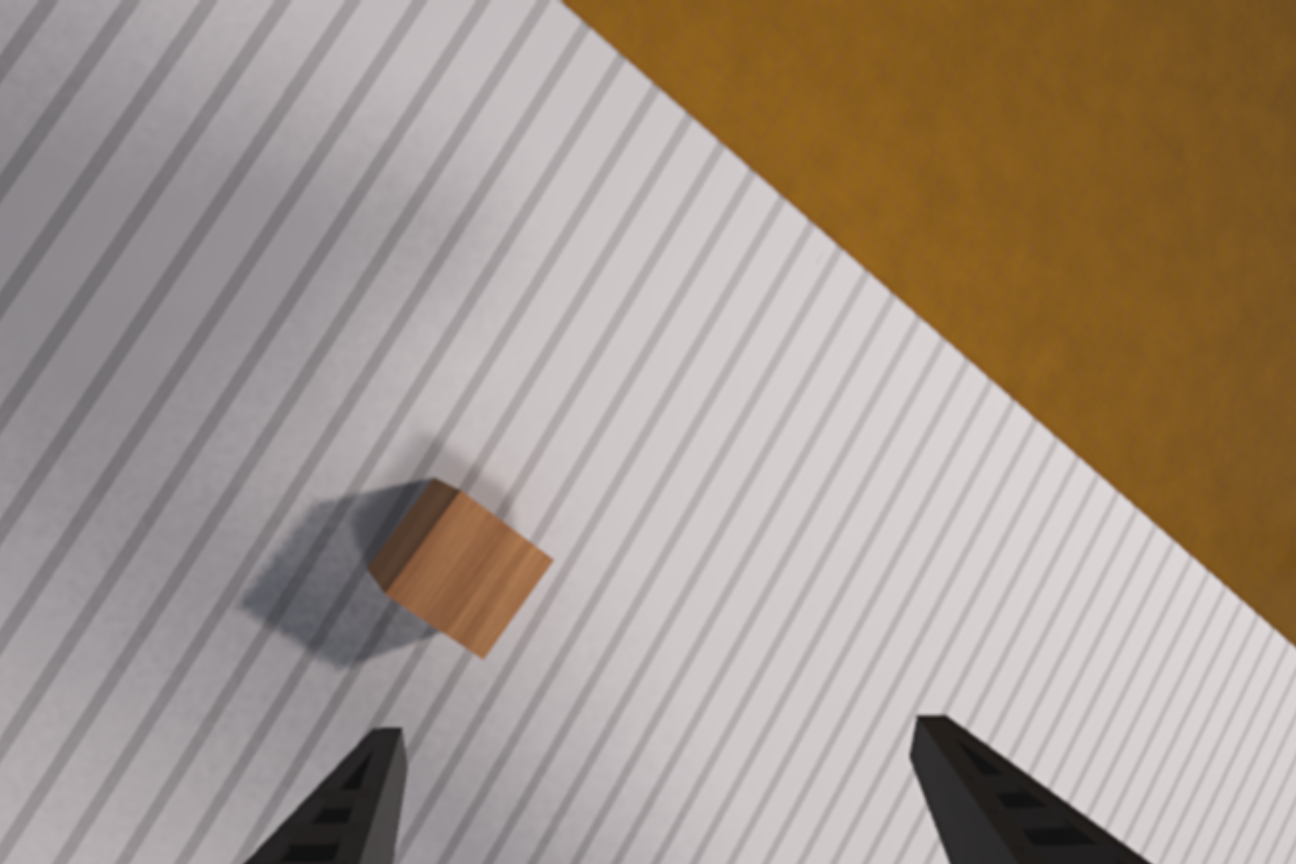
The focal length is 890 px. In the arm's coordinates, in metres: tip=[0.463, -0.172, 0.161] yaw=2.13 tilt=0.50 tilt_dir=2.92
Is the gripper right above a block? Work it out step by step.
Block: at (458, 567)
Where the gripper would land: (448, 564)
Error right in the image ≈ 0.002 m
Error up in the image ≈ 0.000 m
Image right, in the arm's axes = (cos(yaw), sin(yaw)) = (cos(2.13), sin(2.13)) = (-0.531, 0.848)
Image up, in the arm's axes = (-sin(yaw), cos(yaw)) = (-0.848, -0.531)
Move = error right × image right + error up × image up = 0.002 × (-0.531, 0.848) + 0.000 × (-0.848, -0.531) = (-0.001, 0.002) m
Target = tip + move = (0.463, -0.172) + (-0.001, 0.002) = (0.462, -0.170) m
Distance to move = √((-0.001)² + 0.002²) = 0.002 m
Lined up (within 0.02 m)? 0.002 < 0.02, so yes
